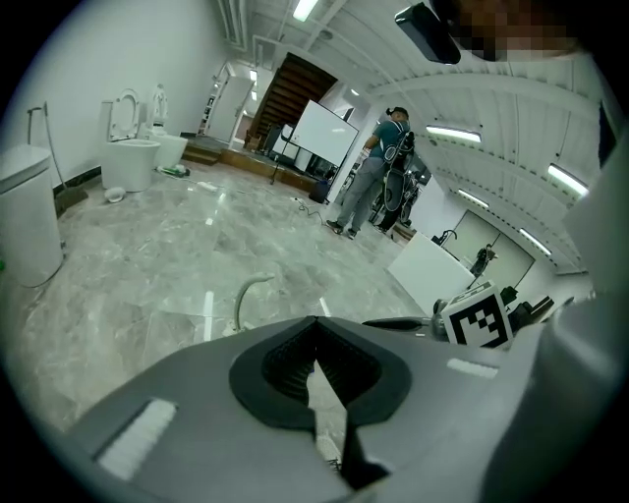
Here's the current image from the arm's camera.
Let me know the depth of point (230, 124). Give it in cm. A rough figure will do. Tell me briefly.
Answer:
The z-distance from the camera to point (230, 124) is 295 centimeters.
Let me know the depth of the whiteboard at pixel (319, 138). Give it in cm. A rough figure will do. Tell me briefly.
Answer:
The z-distance from the camera to the whiteboard at pixel (319, 138) is 236 centimeters.
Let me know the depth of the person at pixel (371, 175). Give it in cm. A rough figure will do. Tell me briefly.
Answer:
The z-distance from the camera to the person at pixel (371, 175) is 150 centimeters.
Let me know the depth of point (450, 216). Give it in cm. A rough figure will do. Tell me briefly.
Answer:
The z-distance from the camera to point (450, 216) is 455 centimeters.
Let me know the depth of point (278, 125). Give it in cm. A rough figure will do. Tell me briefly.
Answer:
The z-distance from the camera to point (278, 125) is 352 centimeters.
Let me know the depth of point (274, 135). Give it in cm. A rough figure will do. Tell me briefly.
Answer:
The z-distance from the camera to point (274, 135) is 353 centimeters.
